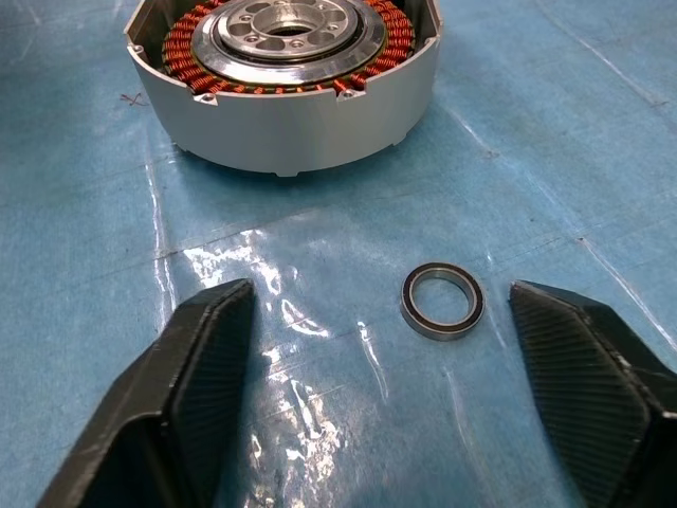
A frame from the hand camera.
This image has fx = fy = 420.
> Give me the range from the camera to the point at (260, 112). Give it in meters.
0.10 meters
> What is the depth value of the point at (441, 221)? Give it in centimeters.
12 centimeters
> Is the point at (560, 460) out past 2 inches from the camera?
yes
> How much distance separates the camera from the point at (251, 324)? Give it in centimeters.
10 centimeters
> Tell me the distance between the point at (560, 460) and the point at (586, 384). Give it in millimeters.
26 millimeters
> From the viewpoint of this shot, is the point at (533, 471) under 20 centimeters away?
yes
